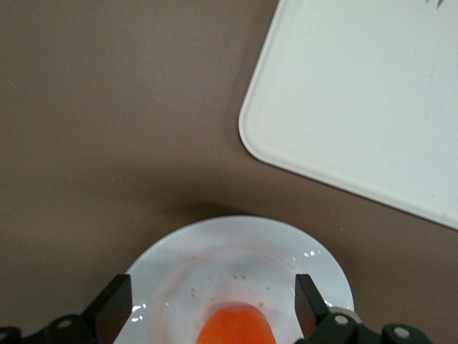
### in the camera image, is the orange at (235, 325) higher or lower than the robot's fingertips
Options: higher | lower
lower

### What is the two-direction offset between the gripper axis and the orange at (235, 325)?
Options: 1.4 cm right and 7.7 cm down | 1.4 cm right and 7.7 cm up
1.4 cm right and 7.7 cm down

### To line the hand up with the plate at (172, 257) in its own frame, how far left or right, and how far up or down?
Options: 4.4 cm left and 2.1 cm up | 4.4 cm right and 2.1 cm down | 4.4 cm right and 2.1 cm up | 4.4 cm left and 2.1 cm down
4.4 cm left and 2.1 cm down

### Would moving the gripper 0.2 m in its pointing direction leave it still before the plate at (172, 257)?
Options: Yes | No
No

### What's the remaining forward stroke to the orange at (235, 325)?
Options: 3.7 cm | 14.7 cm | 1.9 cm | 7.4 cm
7.4 cm

